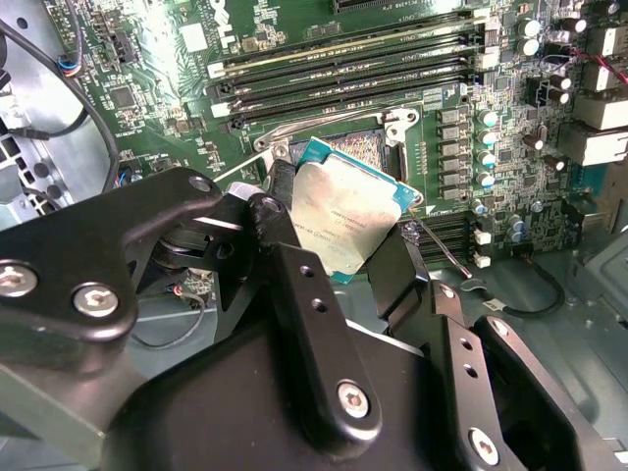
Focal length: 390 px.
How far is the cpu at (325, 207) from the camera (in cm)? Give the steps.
Physical size ≈ 3.9 cm
Opposite edges: (293, 191), (383, 238)
Size in pixels = sqrt((383 - 293)^2 + (238 - 191)^2) = 102 px
Distance from the camera = focal length * physical size / size in pixels = 390 * 3.9 / 102 = 14.9 cm
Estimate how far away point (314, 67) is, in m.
0.219
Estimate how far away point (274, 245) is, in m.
0.098
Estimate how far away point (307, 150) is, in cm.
13.3
